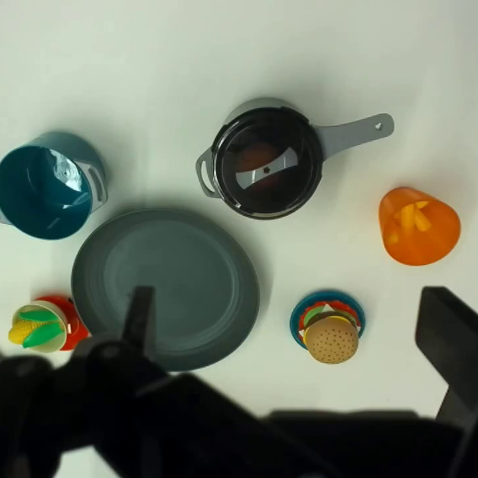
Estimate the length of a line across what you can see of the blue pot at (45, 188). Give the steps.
Real span ≈ 13.2 cm
Edge pixels: (11, 224), (89, 144)
Apparent span = √((89 − 11)² + (224 − 144)²) = 112 px
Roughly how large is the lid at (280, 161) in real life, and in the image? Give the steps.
Real span ≈ 11.3 cm
Edge pixels: (213, 167), (323, 158)
Apparent span = √((323 − 213)² + (167 − 158)²) = 110 px
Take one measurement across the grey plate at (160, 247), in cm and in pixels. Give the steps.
Real span ≈ 25.0 cm
Edge pixels: (83, 245), (252, 325)
Apparent span = √((252 − 83)² + (325 − 245)²) = 187 px
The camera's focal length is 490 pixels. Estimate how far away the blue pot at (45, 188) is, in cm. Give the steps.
Depth = focal length × real span ÷ apparent span = 490 × 13.2 ÷ 112 = 57.8 cm
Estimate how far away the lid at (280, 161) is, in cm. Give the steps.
Depth = focal length × real span ÷ apparent span = 490 × 11.3 ÷ 110 = 50.3 cm
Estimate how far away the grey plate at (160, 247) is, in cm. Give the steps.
Depth = focal length × real span ÷ apparent span = 490 × 25.0 ÷ 187 = 65.5 cm
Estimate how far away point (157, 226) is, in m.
0.631
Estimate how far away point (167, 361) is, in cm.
70.4
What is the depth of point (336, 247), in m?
0.627
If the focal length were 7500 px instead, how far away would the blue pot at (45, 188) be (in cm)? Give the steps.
Depth = focal length × real span ÷ apparent span = 7500 × 13.2 ÷ 112 = 883.9 cm
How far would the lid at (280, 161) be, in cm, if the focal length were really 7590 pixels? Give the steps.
Depth = focal length × real span ÷ apparent span = 7590 × 11.3 ÷ 110 = 779.7 cm
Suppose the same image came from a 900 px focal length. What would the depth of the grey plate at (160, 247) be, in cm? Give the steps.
Depth = focal length × real span ÷ apparent span = 900 × 25.0 ÷ 187 = 120.3 cm
